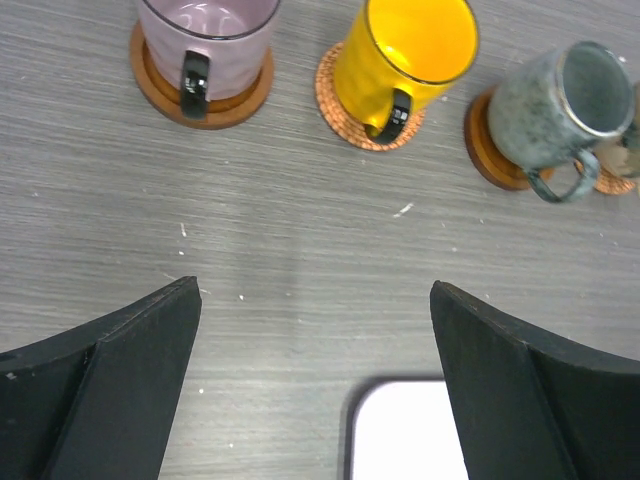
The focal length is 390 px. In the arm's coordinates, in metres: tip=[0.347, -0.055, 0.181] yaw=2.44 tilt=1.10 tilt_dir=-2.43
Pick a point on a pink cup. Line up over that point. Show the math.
Pink cup: pixel (207, 45)
Where the gripper would land: (255, 301)
Offset right in the picture ~ -0.046 m
Offset up in the picture ~ 0.142 m
Picture right, in the arm's axes = (cos(yaw), sin(yaw)) = (cos(2.44), sin(2.44)) = (-0.764, 0.645)
Picture up, in the arm's axes = (-sin(yaw), cos(yaw)) = (-0.645, -0.764)
Move = offset right * picture right + offset up * picture up = -0.046 * (-0.764, 0.645) + 0.142 * (-0.645, -0.764) = (-0.056, -0.138) m
Target = tip + move = (0.347, -0.055) + (-0.056, -0.138) = (0.291, -0.193) m
Length of the move = sqrt((-0.056)**2 + (-0.138)**2) = 0.149 m
Lined up before the move (within 0.02 m)? 0.149 >= 0.02, so no
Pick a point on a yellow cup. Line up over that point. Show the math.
Yellow cup: pixel (407, 49)
Where the gripper would land: (255, 301)
Offset right in the picture ~ 0.114 m
Offset up in the picture ~ 0.212 m
Picture right, in the arm's axes = (cos(yaw), sin(yaw)) = (cos(2.44), sin(2.44)) = (-0.764, 0.645)
Picture up, in the arm's axes = (-sin(yaw), cos(yaw)) = (-0.645, -0.764)
Move = offset right * picture right + offset up * picture up = 0.114 * (-0.764, 0.645) + 0.212 * (-0.645, -0.764) = (-0.224, -0.088) m
Target = tip + move = (0.347, -0.055) + (-0.224, -0.088) = (0.123, -0.143) m
Length of the move = sqrt((-0.224)**2 + (-0.088)**2) = 0.241 m
Lined up before the move (within 0.02 m)? 0.241 >= 0.02, so no
